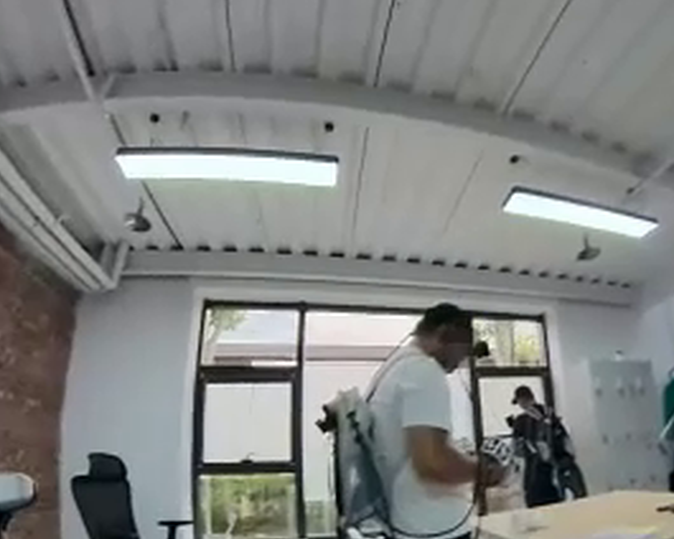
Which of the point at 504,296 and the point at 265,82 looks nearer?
the point at 265,82

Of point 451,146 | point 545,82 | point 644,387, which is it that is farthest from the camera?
point 644,387

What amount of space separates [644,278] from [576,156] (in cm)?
257.2

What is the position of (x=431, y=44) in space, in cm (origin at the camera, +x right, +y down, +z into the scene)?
(36.4, -108.5, 176.2)

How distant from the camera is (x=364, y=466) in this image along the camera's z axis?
106.4 centimetres

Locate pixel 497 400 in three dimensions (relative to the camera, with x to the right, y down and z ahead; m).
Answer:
(1.522, 1.280, 3.403)

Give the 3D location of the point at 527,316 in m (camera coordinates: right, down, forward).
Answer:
(2.018, 0.461, 3.781)

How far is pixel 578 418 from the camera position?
280.5 centimetres

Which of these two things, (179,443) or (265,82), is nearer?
(265,82)

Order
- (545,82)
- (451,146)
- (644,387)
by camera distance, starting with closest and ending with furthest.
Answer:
(545,82) → (451,146) → (644,387)

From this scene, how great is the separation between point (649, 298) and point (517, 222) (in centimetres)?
205.2

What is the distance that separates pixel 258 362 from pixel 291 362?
29.6 centimetres

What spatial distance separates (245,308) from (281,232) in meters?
0.883

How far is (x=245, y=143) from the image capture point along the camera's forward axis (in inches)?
97.96

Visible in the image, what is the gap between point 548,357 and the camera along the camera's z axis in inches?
138.72

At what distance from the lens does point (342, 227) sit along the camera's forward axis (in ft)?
10.615

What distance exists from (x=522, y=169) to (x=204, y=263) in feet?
8.870

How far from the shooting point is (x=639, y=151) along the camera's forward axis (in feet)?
6.448

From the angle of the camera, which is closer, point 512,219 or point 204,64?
point 204,64

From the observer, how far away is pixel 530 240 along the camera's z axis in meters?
3.096

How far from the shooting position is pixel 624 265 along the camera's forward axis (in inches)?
126.40

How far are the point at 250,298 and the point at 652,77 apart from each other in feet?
11.526

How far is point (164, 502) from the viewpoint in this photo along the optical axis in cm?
289.2
